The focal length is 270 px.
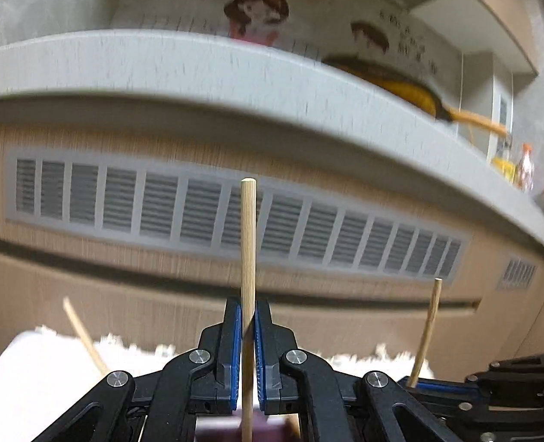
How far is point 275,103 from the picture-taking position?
18.0 centimetres

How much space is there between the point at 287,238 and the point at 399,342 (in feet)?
0.84

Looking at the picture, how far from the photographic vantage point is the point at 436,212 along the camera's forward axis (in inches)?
10.76

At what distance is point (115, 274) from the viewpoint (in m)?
0.22

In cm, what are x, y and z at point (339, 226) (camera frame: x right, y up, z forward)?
(6.4, -0.5, 24.7)

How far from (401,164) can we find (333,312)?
0.17m

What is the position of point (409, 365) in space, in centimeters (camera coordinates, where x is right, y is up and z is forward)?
(22.8, -22.5, 33.9)

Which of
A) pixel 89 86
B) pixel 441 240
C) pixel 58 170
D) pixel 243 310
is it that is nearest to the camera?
pixel 243 310

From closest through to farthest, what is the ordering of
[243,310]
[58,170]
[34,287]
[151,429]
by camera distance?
[151,429], [243,310], [58,170], [34,287]

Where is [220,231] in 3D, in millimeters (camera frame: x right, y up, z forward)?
(-44, -9, 223)

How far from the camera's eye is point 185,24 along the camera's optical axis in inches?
23.73

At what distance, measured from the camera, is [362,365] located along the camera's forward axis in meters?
0.32

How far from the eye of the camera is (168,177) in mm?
200

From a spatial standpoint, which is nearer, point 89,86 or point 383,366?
point 89,86

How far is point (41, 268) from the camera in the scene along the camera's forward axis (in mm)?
195

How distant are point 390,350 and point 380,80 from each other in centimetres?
45.9

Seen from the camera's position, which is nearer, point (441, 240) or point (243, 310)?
point (243, 310)

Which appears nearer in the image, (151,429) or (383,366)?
(151,429)

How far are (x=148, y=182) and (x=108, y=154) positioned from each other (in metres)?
0.04

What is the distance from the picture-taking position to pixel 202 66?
6.31 inches

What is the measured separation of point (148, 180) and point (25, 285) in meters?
0.20

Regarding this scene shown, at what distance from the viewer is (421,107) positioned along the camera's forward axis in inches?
16.90

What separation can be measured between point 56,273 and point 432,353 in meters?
0.56
